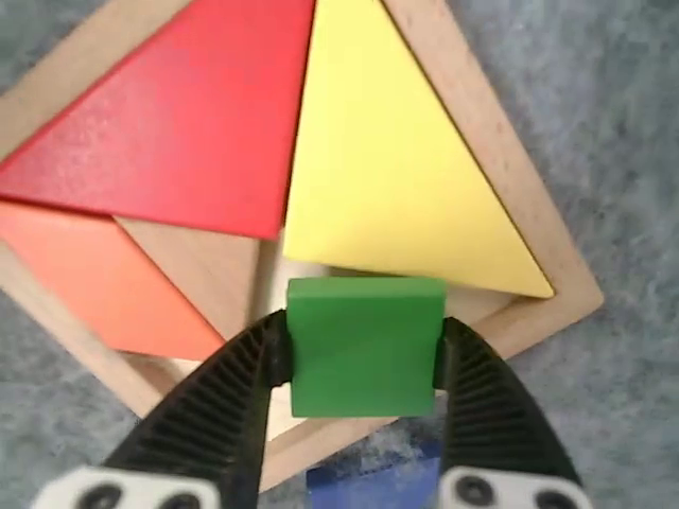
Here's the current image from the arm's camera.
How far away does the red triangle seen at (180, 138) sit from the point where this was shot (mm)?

~108 millimetres

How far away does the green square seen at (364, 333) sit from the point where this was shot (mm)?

~113 millimetres

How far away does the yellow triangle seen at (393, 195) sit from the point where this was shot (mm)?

~113 millimetres

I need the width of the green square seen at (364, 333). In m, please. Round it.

~0.03 metres

